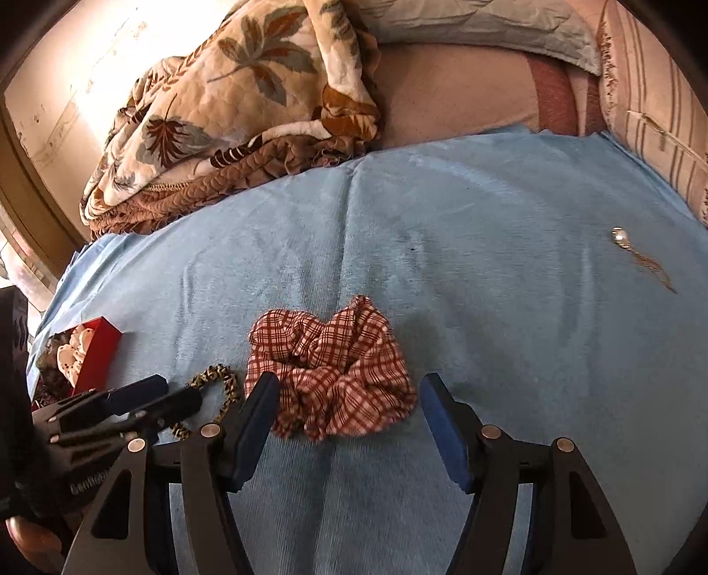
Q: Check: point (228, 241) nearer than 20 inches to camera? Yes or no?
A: yes
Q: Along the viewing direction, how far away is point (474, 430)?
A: about 2.9 inches
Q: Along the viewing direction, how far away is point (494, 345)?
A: about 5.2 inches
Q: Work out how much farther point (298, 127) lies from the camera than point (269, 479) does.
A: about 7.1 inches
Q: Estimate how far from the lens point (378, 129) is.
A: about 12.3 inches
